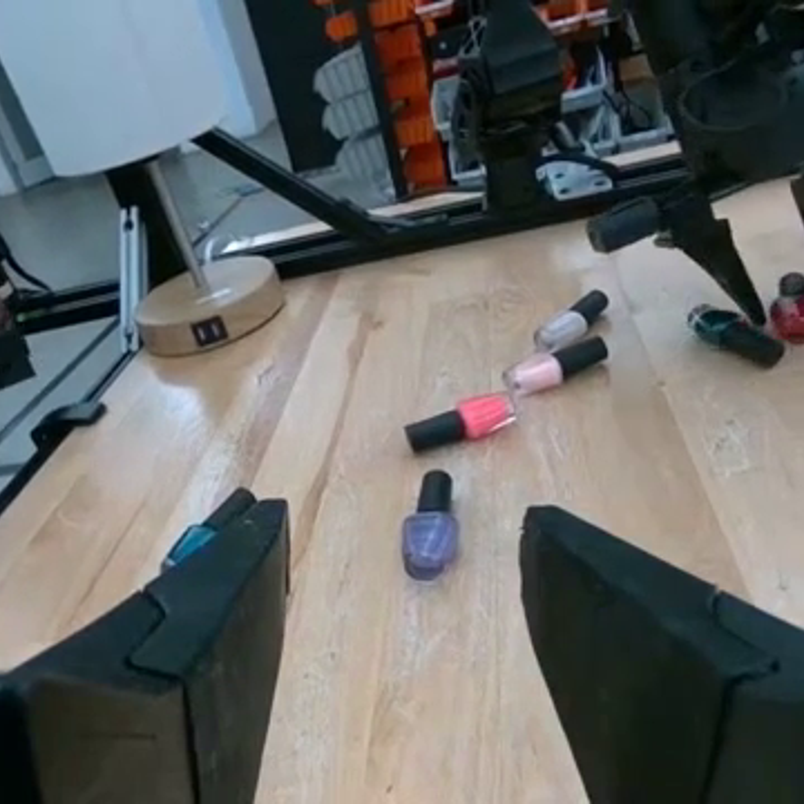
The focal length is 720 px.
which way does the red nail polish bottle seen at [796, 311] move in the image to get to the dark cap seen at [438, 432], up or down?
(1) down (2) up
1
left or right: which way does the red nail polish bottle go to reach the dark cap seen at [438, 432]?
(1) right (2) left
2
